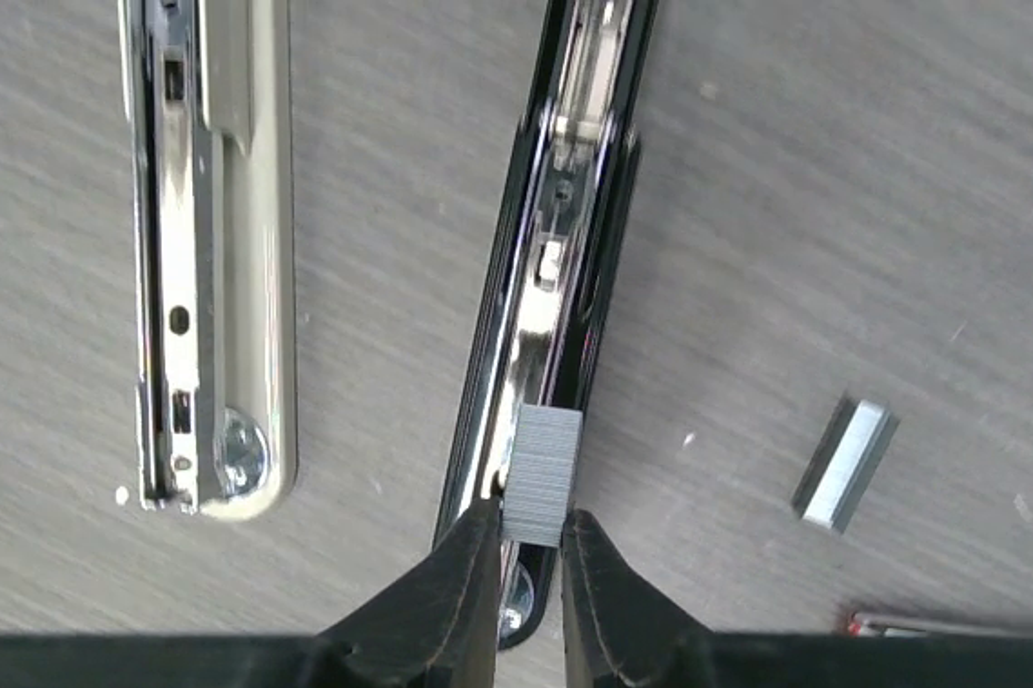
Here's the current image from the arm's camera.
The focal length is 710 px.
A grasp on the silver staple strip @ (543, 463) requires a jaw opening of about 0.5 inches.
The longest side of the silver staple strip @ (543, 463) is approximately 1.0 inches.
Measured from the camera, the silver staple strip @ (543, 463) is 5.4 inches away.
